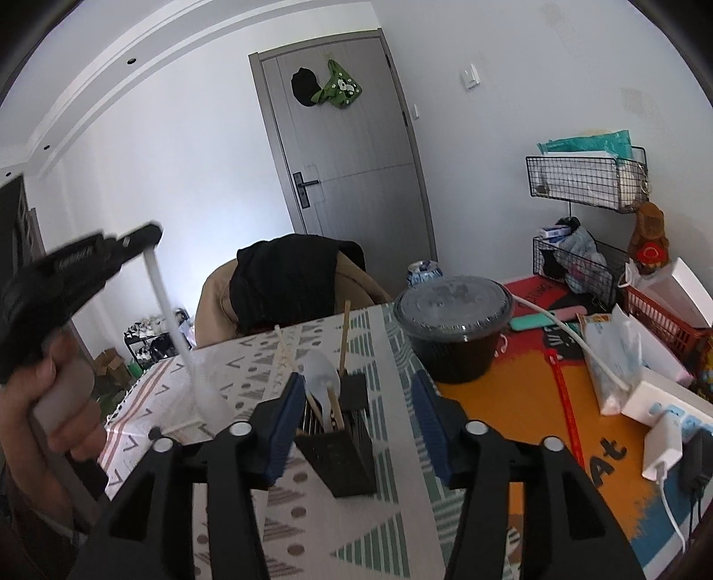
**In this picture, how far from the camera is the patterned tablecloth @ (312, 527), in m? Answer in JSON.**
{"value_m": 0.209}

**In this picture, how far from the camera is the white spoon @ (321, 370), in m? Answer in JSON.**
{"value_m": 0.219}

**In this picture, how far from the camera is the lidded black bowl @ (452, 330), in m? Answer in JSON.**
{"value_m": 0.300}

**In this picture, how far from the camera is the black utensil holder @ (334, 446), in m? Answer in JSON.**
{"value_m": 0.192}

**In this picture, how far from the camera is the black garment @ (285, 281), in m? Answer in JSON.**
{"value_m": 0.637}

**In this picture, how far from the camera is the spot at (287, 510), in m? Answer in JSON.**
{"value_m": 0.231}

